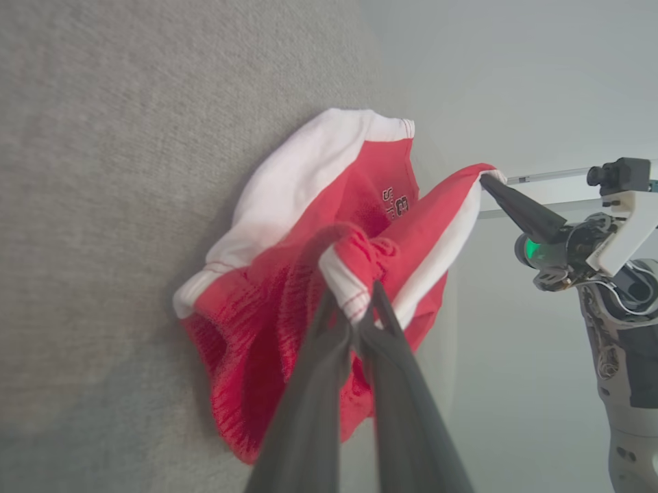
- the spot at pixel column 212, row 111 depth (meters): 0.16
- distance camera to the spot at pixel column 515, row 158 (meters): 1.01
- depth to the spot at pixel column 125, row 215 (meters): 0.12
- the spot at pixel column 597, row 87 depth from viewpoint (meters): 0.72
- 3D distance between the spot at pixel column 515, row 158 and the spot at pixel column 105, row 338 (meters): 1.16
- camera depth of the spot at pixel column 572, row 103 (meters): 0.78
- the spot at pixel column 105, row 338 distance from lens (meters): 0.11
